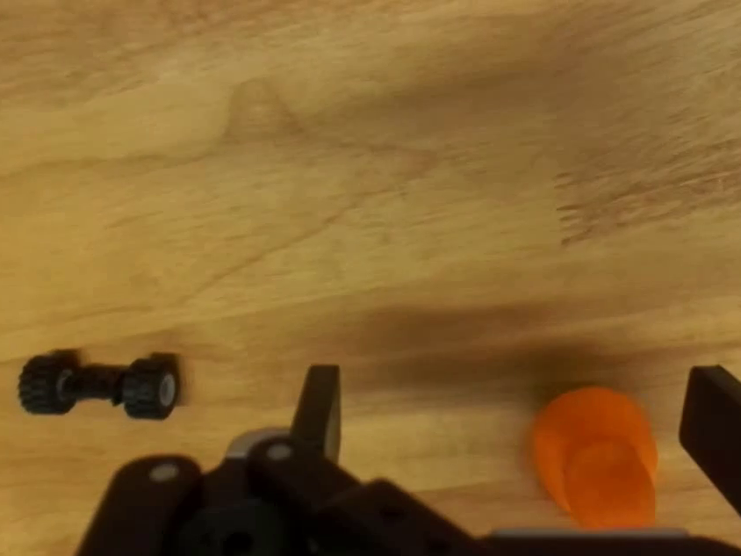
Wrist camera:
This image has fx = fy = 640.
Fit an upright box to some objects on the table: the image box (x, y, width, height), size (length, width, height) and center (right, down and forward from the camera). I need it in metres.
black toy wheel axle: [18, 351, 162, 69]; [0.050, 0.019, 0.020]; [-0.091, 0.035, 0.223] m

